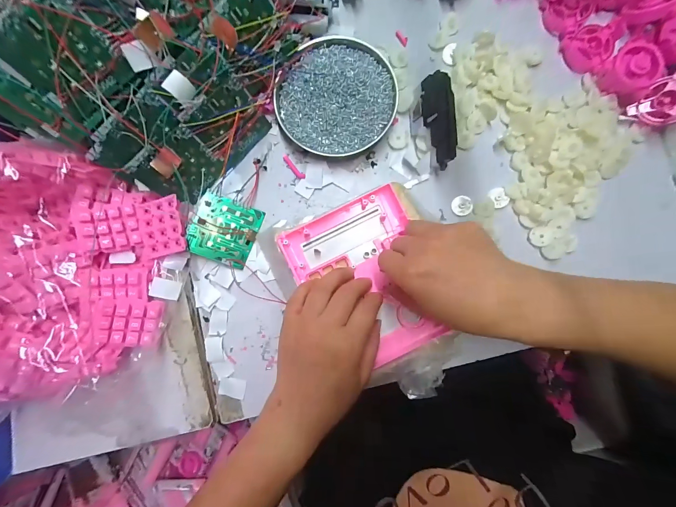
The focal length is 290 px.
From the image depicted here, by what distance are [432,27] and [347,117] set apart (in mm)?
156

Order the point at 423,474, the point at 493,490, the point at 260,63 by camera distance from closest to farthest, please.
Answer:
the point at 493,490, the point at 423,474, the point at 260,63

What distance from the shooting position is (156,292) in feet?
1.02

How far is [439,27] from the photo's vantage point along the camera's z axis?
34.6 centimetres

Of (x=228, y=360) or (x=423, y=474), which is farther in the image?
(x=228, y=360)

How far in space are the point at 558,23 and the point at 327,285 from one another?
40.8cm

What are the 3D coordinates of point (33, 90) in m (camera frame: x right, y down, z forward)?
(-0.266, -0.142, 0.252)

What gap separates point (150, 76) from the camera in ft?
0.89

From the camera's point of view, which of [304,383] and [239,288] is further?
[239,288]

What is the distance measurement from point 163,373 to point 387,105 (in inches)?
15.29

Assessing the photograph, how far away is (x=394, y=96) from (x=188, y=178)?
24.6cm

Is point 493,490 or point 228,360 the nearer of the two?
point 493,490

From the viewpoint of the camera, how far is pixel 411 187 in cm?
34.2

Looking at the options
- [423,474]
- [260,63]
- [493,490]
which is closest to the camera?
[493,490]

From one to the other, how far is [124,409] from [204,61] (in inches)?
15.00

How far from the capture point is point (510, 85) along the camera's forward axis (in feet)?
1.09

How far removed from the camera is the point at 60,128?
26.8 centimetres

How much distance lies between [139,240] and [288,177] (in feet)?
0.58

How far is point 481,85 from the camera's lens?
0.34m

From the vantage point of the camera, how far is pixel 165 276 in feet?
1.08

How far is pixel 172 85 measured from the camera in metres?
0.27

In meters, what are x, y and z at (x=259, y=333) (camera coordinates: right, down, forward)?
(-0.092, 0.093, 0.336)

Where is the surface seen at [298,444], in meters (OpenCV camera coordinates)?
(-0.032, 0.155, 0.234)
